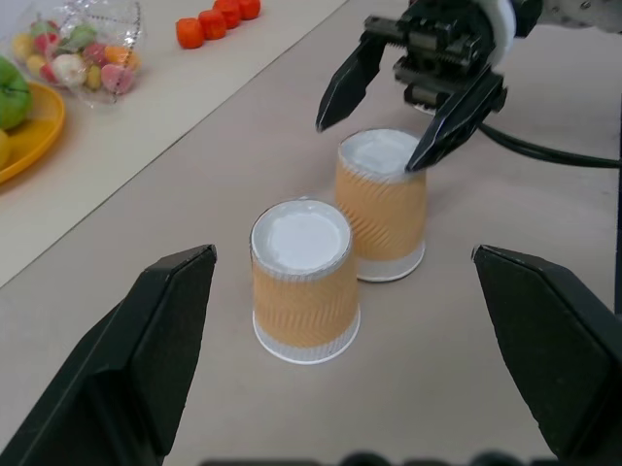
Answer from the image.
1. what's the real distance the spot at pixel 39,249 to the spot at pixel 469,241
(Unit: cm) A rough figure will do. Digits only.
33
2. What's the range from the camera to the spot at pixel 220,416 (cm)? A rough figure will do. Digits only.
21
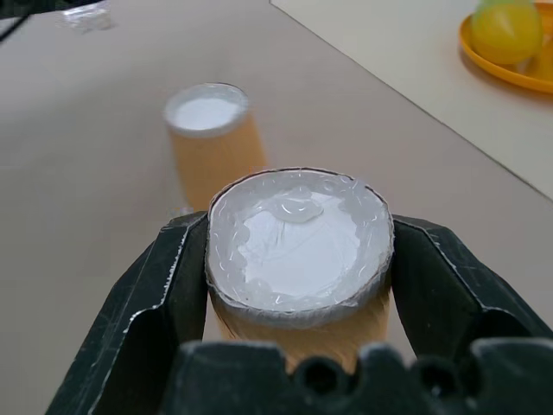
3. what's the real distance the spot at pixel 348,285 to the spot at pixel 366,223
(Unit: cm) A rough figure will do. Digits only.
2
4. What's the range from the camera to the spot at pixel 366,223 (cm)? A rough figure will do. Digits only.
9
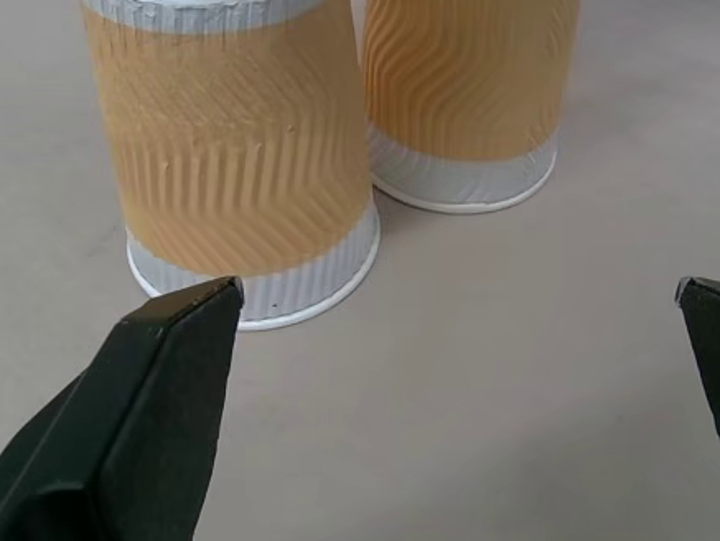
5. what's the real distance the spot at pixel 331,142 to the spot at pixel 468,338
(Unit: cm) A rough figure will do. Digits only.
6
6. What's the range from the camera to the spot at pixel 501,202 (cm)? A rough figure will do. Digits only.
20
